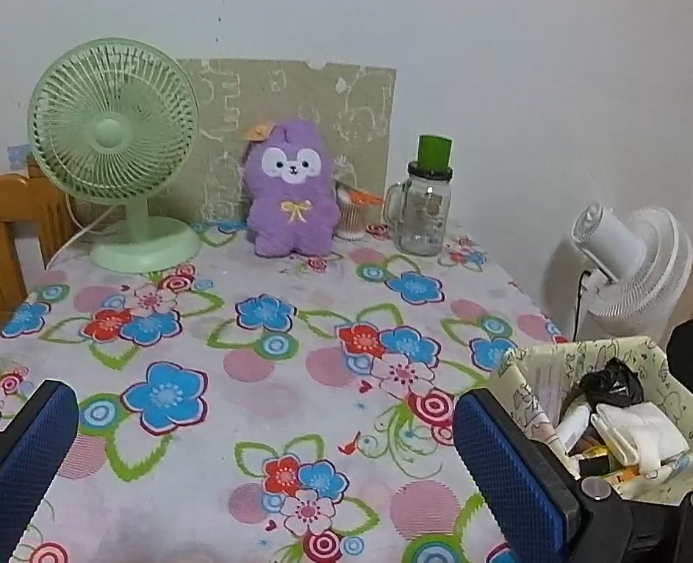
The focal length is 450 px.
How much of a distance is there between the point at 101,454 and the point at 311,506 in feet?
0.594

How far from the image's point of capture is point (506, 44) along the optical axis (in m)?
0.732

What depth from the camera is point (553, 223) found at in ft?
3.106

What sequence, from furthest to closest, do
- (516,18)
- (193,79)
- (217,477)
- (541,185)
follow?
(541,185), (516,18), (193,79), (217,477)

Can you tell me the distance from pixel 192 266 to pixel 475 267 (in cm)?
44.1

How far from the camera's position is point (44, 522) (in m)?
0.249

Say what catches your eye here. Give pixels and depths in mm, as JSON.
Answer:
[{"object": "flowered tabletop", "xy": [259, 404], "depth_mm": 410}, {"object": "green-lidded jar", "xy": [425, 198], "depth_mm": 694}, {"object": "white fan", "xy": [633, 264], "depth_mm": 800}, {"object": "green fan", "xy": [119, 162], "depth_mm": 475}, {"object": "purple plush", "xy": [292, 191], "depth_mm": 658}]

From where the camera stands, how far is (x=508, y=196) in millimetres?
886

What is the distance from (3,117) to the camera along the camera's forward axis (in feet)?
1.891

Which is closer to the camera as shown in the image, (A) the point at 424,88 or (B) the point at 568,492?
(B) the point at 568,492

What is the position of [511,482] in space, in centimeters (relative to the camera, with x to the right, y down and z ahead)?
(3.7, 4.2, 8.6)

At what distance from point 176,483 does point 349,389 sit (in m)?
0.193

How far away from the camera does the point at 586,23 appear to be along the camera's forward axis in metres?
0.739

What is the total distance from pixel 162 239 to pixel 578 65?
876mm

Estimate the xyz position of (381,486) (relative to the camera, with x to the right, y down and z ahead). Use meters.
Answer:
(0.034, 0.167, 0.345)

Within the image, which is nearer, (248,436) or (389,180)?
(248,436)

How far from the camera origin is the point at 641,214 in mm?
841

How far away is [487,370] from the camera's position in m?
0.490
